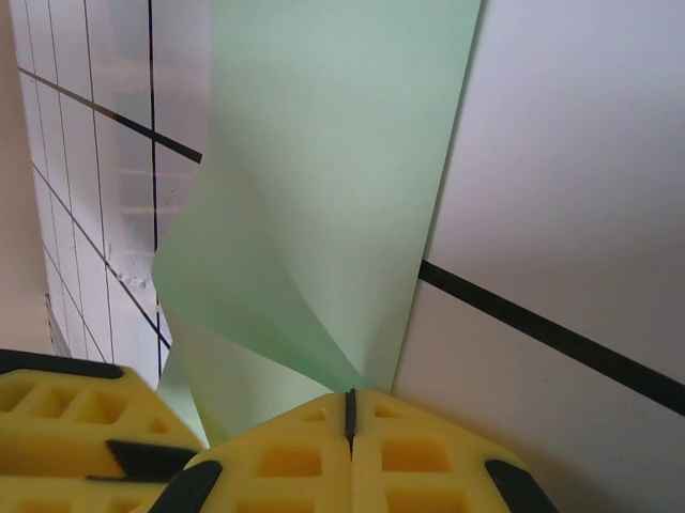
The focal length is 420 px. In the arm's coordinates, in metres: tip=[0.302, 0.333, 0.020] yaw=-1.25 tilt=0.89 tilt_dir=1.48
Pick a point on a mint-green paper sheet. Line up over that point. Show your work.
Mint-green paper sheet: pixel (289, 257)
Going straight down, the gripper lands at: (379, 403)
Gap right in the picture ≈ -0.031 m
Gap up in the picture ≈ 0.033 m
Picture right, in the arm's axes = (cos(yaw), sin(yaw)) = (cos(-1.25), sin(-1.25)) = (0.315, -0.949)
Picture up, in the arm's axes = (-sin(yaw), cos(yaw)) = (0.949, 0.315)
Move = gap right × picture right + gap up × picture up = -0.031 × (0.315, -0.949) + 0.033 × (0.949, 0.315) = (0.022, 0.040) m
Target = tip + move = (0.302, 0.333) + (0.022, 0.040) = (0.324, 0.373) m
Length of the move = √(0.022² + 0.040²) = 0.046 m
Already lined up (within 0.02 m)? 0.046 ≥ 0.02, so no
